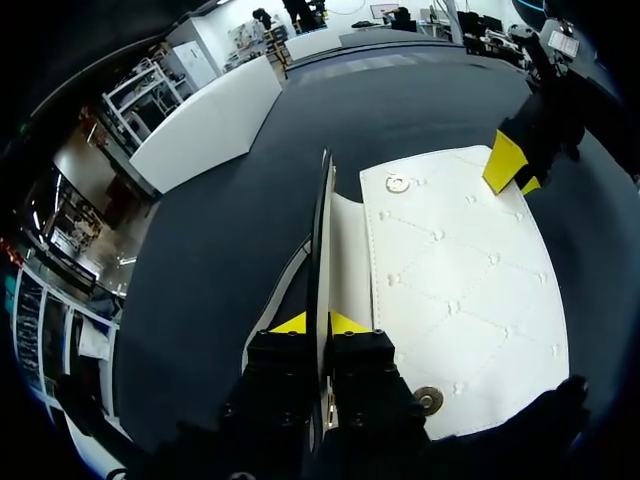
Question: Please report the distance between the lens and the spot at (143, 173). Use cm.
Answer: 39.0cm

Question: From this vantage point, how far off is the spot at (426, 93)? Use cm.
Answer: 31.9cm

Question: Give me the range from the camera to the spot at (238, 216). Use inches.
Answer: 11.0in

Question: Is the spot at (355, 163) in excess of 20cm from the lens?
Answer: yes

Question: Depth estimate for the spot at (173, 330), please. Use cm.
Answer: 21.5cm

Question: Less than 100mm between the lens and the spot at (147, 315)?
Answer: no

